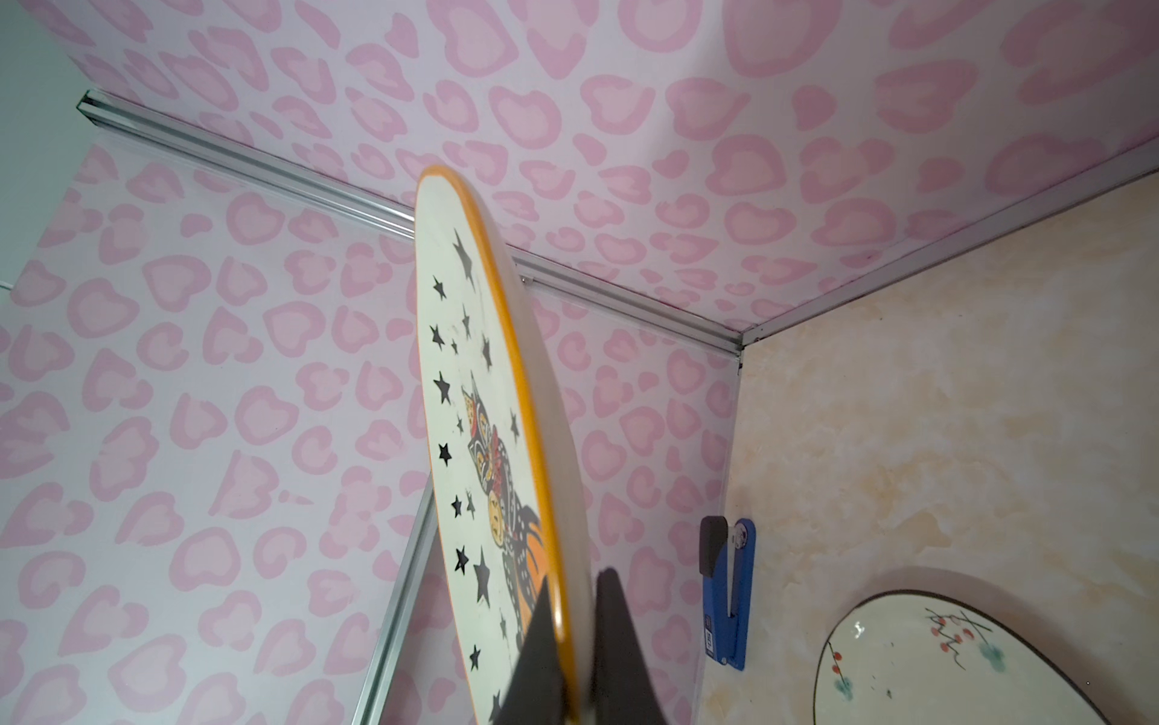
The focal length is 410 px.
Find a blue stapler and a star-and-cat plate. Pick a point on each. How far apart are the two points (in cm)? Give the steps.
Blue stapler: pixel (726, 610), depth ≈ 47.3 cm
Star-and-cat plate: pixel (504, 466), depth ≈ 14.9 cm
Difference in the image plane ≈ 30.9 cm
Depth difference = 47.3 − 14.9 = 32.4 cm
Distance = √(difference in the image plane² + depth difference²) = √(30.9² + 32.4²) = 44.8 cm
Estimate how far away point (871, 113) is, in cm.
30.5
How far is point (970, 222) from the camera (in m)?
0.363
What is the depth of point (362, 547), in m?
0.529
